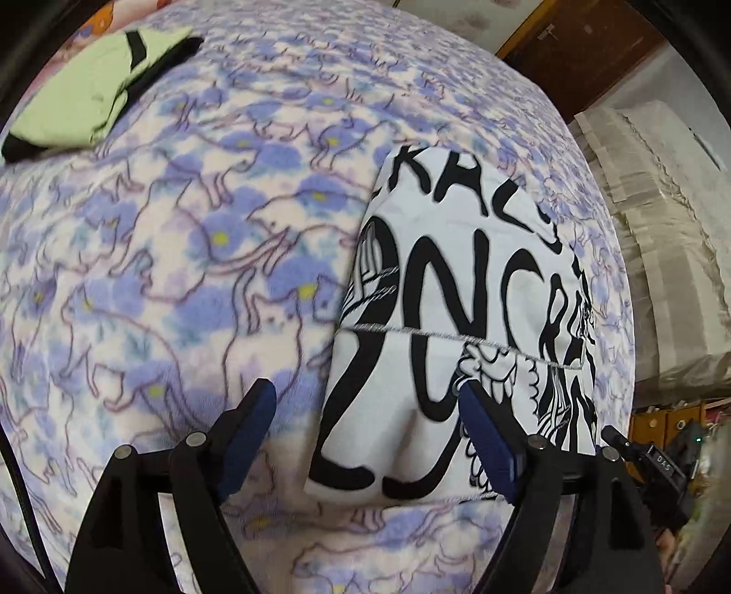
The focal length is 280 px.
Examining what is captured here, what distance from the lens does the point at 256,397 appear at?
9.2 cm

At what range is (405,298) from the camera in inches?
6.67

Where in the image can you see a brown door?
[590,50]

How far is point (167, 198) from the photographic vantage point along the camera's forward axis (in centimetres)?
17.3

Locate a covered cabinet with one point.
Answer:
(663, 206)

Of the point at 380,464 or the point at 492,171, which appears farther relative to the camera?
the point at 492,171

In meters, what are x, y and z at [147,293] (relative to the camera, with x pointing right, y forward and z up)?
(-0.152, 0.154, 0.013)

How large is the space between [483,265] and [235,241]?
0.182m

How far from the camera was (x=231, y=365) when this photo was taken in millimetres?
169

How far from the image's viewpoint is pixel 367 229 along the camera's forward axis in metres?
0.205

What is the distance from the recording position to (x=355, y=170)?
0.245m

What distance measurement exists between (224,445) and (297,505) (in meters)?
0.129

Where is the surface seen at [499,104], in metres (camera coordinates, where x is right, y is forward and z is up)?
(0.298, 0.437, 0.451)

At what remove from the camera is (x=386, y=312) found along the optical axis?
166 millimetres

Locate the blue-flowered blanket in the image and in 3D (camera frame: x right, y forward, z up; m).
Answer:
[183,256], at (-0.130, 0.170, 0.039)

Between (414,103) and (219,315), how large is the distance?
0.342 metres

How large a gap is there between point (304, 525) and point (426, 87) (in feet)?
1.909

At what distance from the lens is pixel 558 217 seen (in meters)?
0.352

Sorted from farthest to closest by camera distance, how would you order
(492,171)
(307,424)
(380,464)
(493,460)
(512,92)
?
(512,92) > (492,171) > (307,424) > (380,464) > (493,460)

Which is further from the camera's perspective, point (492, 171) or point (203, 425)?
point (492, 171)
